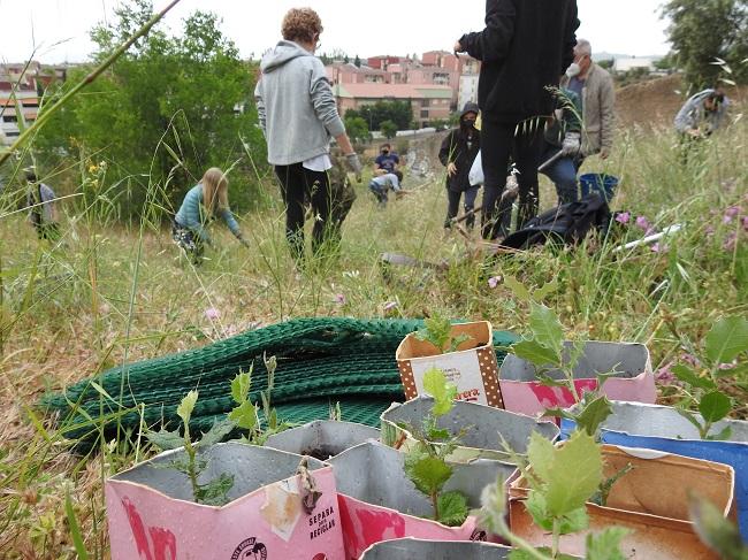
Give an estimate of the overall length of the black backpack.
0.52 m

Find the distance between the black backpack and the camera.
4.48 m

